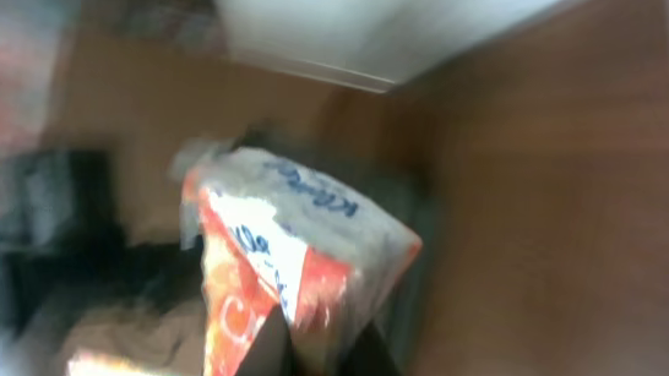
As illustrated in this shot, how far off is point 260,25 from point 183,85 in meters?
0.23

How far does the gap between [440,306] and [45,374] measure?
0.41 metres

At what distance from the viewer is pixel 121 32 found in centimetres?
80.3

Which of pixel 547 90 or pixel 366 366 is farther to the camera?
pixel 547 90

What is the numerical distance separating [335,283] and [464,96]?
543 mm

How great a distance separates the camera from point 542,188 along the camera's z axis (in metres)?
0.37

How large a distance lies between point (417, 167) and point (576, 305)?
0.39 meters

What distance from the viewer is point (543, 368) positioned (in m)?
0.33

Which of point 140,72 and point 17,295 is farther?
point 140,72

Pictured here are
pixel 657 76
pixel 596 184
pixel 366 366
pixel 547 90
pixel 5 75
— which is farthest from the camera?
pixel 5 75

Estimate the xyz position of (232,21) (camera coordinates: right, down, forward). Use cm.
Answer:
(-19.3, -31.4, 73.0)

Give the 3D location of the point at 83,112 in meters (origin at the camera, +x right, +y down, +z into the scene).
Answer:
(-0.519, -0.157, 0.787)

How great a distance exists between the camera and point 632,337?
26.3cm

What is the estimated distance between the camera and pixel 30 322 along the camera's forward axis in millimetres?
254

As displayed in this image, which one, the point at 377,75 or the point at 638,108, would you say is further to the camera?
the point at 377,75

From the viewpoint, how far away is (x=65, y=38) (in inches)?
30.94

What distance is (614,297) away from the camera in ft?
0.92

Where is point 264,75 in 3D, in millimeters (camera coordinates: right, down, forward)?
(-157, -250, 868)

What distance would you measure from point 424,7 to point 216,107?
505mm

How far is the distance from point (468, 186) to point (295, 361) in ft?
1.51

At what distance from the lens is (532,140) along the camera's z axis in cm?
40.1

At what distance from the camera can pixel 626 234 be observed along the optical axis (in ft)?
0.93

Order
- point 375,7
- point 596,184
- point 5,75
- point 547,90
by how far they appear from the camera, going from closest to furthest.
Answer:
point 596,184 → point 547,90 → point 375,7 → point 5,75
